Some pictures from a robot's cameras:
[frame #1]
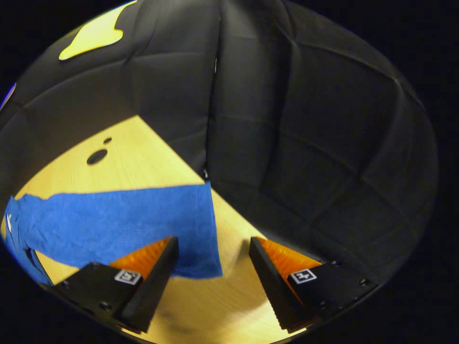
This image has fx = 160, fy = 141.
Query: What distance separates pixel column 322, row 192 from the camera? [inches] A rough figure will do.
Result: 18 inches
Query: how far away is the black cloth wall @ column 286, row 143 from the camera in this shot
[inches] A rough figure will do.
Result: 18 inches
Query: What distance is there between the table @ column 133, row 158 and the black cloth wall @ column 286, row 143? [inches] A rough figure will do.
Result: 17 inches
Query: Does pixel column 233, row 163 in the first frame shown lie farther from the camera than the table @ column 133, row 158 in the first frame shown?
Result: yes
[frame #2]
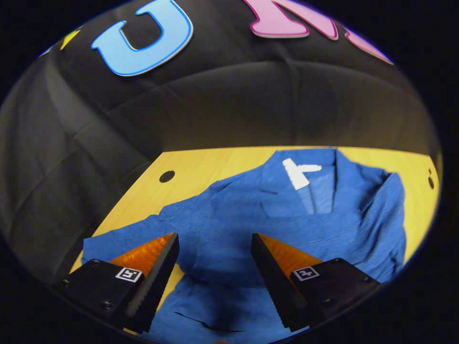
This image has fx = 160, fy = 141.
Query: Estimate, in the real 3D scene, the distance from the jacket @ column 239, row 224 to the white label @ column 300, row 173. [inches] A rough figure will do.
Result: 7 inches
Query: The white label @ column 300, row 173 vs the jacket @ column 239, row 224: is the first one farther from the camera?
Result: yes
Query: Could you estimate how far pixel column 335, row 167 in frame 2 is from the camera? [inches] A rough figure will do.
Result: 11 inches
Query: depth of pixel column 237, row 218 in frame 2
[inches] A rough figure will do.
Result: 10 inches
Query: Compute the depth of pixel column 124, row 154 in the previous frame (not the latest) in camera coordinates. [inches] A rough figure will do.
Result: 9 inches
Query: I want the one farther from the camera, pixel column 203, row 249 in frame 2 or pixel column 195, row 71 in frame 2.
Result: pixel column 195, row 71 in frame 2
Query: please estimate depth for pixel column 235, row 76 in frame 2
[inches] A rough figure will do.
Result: 10 inches
